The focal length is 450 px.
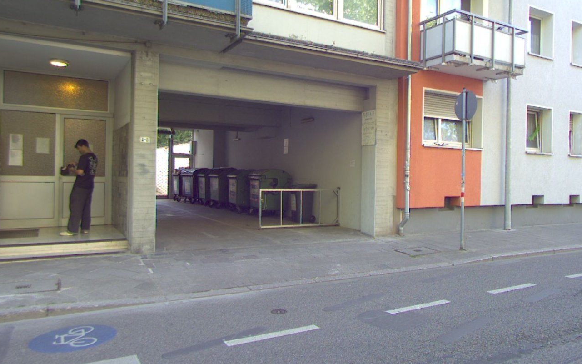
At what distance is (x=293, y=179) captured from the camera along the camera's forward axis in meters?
13.0

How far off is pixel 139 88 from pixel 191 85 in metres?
1.19

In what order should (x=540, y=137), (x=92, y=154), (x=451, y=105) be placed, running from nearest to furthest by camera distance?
(x=92, y=154) → (x=451, y=105) → (x=540, y=137)

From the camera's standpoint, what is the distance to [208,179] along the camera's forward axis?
674 inches

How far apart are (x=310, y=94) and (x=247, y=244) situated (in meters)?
3.56

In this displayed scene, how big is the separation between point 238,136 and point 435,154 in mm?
9143

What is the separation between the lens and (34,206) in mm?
9299

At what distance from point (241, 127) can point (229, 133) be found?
223cm

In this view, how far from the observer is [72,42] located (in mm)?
7518

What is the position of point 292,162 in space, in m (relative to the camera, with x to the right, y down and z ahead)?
(0.07, -0.60, 14.00)

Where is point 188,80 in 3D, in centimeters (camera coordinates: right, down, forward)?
(-197, -189, 870)

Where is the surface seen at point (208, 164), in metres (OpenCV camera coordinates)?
(-3.59, -0.73, 19.69)

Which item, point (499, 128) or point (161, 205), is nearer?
point (499, 128)

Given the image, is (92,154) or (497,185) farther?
(497,185)

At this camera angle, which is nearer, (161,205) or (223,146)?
(161,205)

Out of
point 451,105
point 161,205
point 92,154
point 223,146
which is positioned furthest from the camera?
point 223,146

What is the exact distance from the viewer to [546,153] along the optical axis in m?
13.1

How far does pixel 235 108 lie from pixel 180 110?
5.63 feet

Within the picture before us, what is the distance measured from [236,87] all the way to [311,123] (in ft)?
13.7

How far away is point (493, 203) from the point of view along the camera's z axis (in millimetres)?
12303

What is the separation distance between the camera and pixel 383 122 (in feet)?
33.9

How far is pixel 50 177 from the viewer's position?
942 centimetres

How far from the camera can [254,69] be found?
30.7ft
